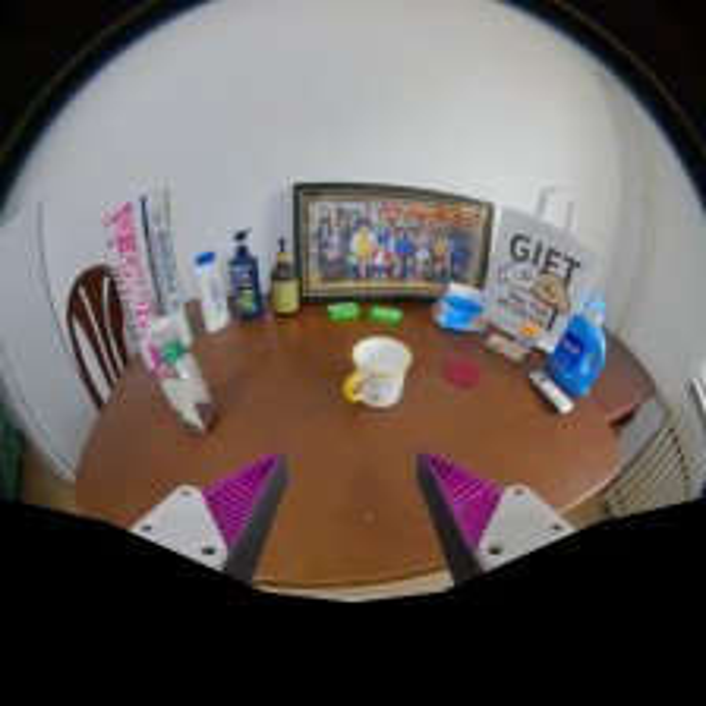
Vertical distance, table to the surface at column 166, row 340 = 17.9cm.
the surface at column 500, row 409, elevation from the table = 0.0cm.
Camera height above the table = 37.0cm.
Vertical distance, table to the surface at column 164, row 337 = 18.5cm.
